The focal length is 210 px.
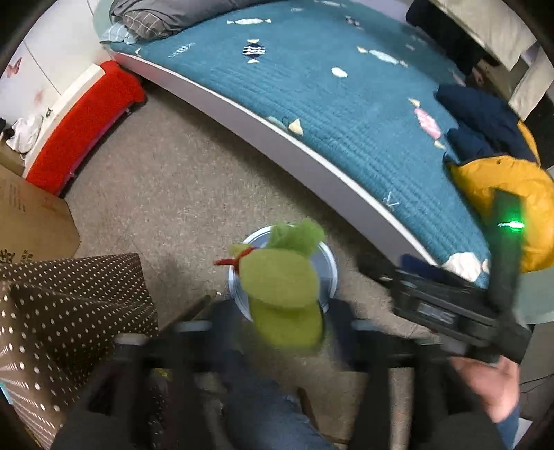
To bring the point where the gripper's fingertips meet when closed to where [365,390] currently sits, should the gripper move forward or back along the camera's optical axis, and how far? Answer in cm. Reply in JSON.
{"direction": "back", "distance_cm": 8.4}

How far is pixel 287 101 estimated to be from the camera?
0.379 metres

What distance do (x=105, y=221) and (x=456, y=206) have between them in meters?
1.257

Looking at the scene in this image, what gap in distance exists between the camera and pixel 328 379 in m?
0.655

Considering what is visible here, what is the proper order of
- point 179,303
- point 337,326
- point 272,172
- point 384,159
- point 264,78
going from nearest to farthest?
point 337,326, point 384,159, point 264,78, point 179,303, point 272,172

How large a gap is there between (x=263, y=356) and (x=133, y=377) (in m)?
0.743

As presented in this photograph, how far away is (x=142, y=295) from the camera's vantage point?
316 mm

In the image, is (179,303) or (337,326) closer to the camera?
(337,326)

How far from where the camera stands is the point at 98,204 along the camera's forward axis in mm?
766

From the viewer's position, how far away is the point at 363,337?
0.074 meters

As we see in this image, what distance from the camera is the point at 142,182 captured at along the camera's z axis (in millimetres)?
793

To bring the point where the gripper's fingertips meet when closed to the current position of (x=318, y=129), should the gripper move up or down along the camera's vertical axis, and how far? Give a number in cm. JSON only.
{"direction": "up", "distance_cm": 22.3}

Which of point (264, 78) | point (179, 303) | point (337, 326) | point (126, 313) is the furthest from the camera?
point (179, 303)

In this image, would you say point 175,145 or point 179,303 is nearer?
point 179,303

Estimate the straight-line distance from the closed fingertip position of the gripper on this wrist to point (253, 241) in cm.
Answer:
37.7

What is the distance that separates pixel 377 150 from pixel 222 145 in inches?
26.54

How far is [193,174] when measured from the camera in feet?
2.628

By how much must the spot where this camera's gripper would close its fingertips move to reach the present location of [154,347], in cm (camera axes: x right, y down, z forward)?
(-5.0, 1.2, -6.5)

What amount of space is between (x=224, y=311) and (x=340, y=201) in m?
0.393

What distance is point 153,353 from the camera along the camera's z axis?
0.062 m

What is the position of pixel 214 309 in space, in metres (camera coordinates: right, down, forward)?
(-0.032, 0.039, 0.097)

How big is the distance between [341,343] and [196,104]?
70.5 cm

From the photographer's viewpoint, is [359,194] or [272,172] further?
[272,172]

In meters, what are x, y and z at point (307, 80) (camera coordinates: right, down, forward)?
(0.065, -0.347, 0.397)

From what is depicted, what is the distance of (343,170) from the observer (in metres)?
0.366

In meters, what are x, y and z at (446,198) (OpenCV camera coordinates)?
(0.343, -0.067, 0.332)

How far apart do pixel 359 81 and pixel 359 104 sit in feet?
0.323
